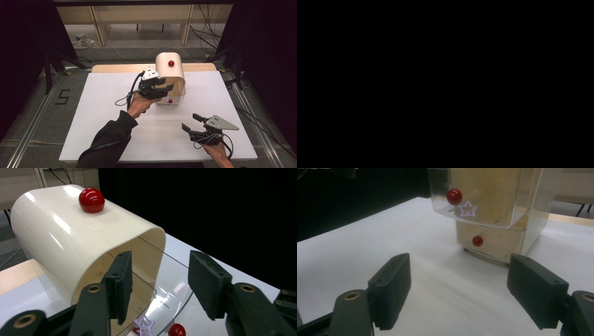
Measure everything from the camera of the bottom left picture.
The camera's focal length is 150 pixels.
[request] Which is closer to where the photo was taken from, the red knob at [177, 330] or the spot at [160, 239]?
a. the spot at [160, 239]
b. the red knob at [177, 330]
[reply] b.
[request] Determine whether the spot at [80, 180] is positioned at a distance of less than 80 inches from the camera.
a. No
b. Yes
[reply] b.
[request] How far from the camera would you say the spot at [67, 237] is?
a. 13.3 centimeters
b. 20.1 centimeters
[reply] a.
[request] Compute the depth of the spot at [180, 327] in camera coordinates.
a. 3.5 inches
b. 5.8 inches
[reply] b.
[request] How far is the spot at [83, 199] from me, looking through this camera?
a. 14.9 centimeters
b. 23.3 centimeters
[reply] a.
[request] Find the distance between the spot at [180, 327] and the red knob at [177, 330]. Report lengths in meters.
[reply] 0.005 meters.
